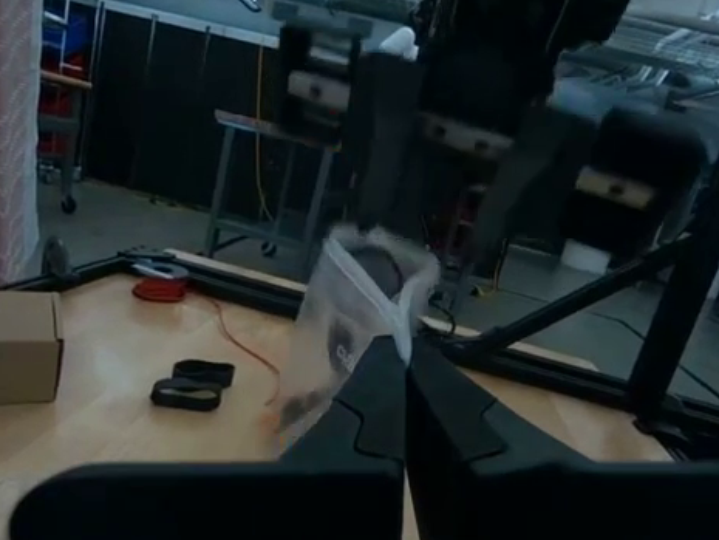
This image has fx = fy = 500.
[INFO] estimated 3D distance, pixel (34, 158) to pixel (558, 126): 150.6 centimetres
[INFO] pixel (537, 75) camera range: 21.5 centimetres
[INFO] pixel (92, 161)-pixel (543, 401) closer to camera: pixel (543, 401)
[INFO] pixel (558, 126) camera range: 19.4 centimetres
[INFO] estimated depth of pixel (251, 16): 470.7 centimetres
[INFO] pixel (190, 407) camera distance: 41.0 centimetres
